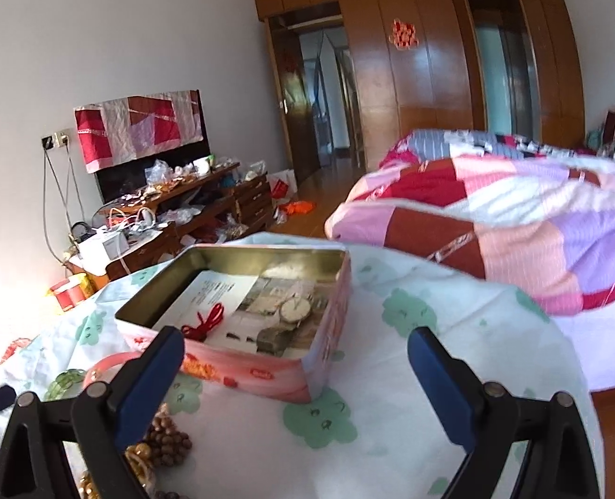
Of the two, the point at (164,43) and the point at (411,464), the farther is the point at (164,43).
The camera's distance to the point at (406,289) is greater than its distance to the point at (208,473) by 13.6 centimetres.
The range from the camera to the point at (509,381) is 14.9 centimetres.
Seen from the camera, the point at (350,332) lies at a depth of 24.1 centimetres.
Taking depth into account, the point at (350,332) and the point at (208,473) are 16.3 centimetres apart.
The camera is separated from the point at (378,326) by 24.0 centimetres.
